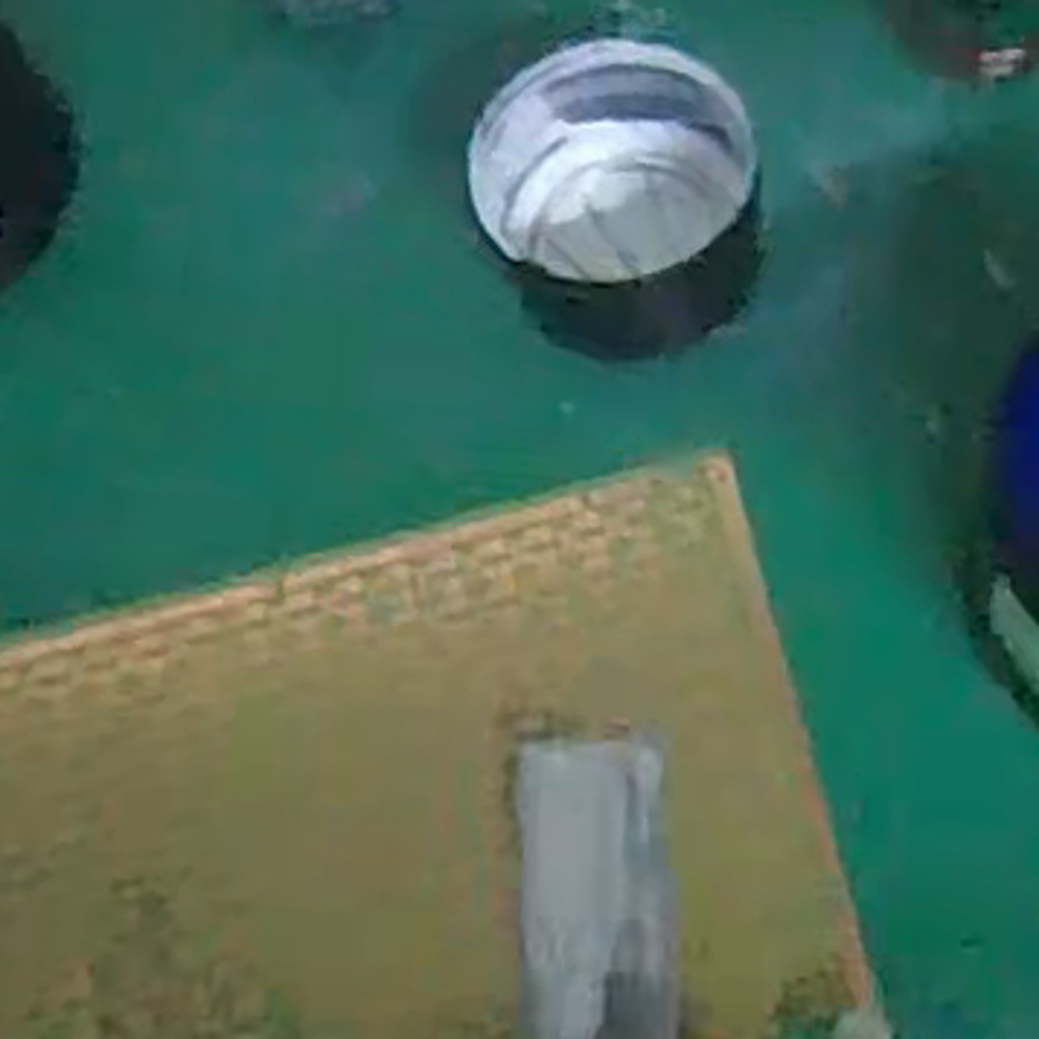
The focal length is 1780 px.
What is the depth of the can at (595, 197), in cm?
58.5
